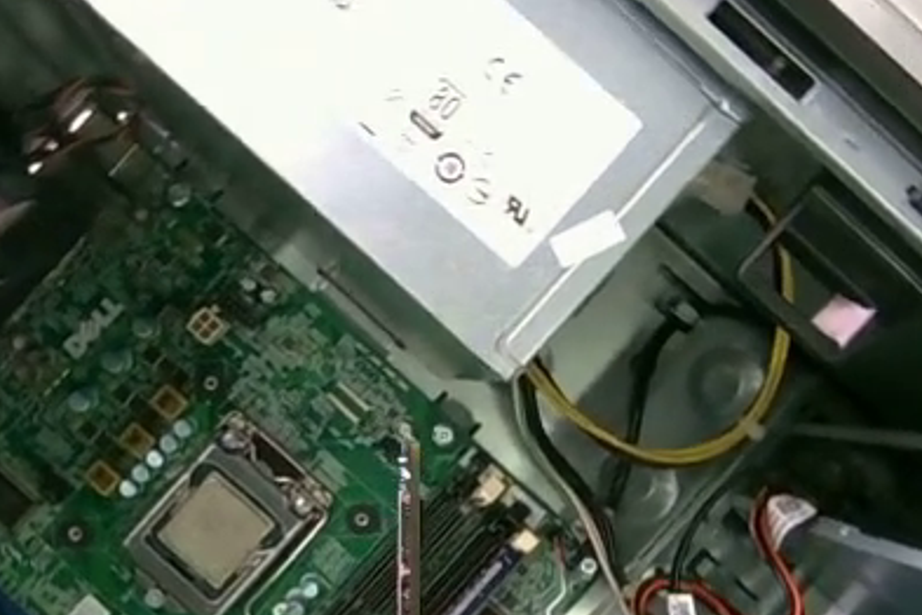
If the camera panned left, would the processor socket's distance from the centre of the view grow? no
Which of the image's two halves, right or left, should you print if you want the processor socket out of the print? right
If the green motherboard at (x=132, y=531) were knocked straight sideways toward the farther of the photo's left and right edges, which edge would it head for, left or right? right
